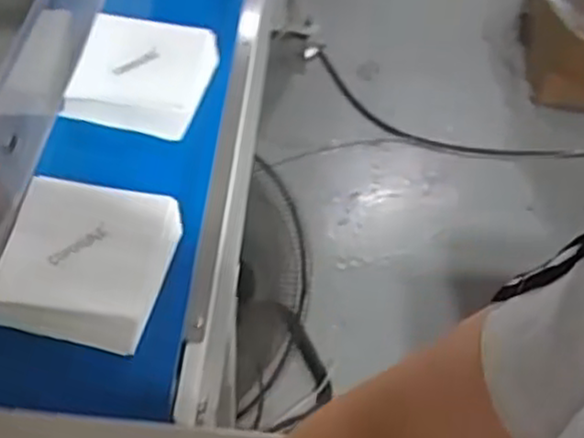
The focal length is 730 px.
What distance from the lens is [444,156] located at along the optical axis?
6.114ft

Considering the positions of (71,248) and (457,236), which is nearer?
(71,248)

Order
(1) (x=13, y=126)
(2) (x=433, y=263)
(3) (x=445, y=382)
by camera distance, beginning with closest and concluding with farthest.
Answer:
(3) (x=445, y=382), (1) (x=13, y=126), (2) (x=433, y=263)

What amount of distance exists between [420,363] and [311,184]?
54.03 inches

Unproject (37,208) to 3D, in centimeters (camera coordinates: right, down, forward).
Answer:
(-20.1, -0.8, 56.8)

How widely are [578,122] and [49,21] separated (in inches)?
66.41

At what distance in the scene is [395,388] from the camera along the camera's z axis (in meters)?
0.337

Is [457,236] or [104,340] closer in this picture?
[104,340]

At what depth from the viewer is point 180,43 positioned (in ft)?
2.334

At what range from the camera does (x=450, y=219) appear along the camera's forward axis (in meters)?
1.754

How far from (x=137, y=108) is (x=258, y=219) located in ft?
2.584

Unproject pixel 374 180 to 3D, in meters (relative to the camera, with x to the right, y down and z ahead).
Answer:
(0.199, -0.092, 1.763)

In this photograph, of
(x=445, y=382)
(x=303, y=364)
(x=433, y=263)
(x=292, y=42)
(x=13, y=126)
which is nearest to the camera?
(x=445, y=382)

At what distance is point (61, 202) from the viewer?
1.877 feet

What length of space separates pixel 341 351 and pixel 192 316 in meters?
1.089

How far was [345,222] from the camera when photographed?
5.583 feet

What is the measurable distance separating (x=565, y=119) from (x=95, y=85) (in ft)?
5.458

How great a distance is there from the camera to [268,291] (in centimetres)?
151.7

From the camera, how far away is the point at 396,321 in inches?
65.17

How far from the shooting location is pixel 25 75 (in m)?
0.669

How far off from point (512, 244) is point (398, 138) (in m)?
0.400

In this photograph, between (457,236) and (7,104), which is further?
(457,236)

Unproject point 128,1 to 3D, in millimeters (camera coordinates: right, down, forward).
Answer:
(-239, -318, 1058)
